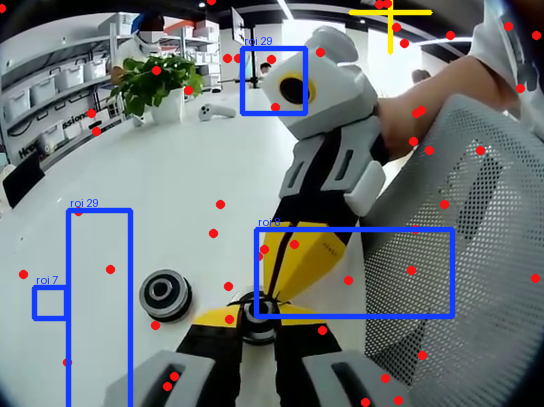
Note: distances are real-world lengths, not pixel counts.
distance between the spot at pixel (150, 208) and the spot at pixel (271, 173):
7.1 in
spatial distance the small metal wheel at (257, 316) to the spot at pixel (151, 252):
5.2 in
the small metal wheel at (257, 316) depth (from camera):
4.6 in
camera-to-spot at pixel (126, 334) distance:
4.1 in
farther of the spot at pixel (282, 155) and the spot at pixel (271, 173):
The spot at pixel (282, 155)
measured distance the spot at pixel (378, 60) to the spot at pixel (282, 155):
214.6 in
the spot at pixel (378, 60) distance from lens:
139.8 in
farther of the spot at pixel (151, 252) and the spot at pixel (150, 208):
The spot at pixel (150, 208)
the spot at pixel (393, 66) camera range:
134.3 in
